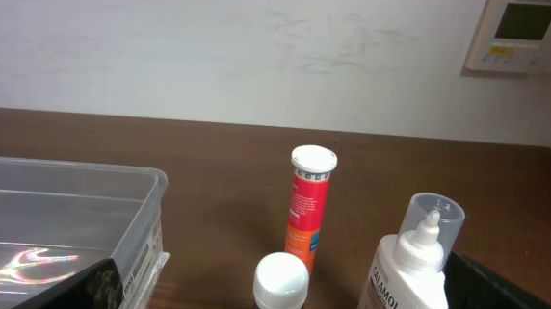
If a pointer landed on the white Calamine lotion bottle at x=402, y=305 when it was meant for the dark bottle at x=282, y=273, which direction would correct it, left or right?
Left
Going to the dark bottle at x=282, y=273 after the white Calamine lotion bottle at x=402, y=305, would the gripper head right or left?
Left
To tow the container at x=62, y=215 closer to the centre of the photo, which side of it should the rope be tied to, left or right?
Right
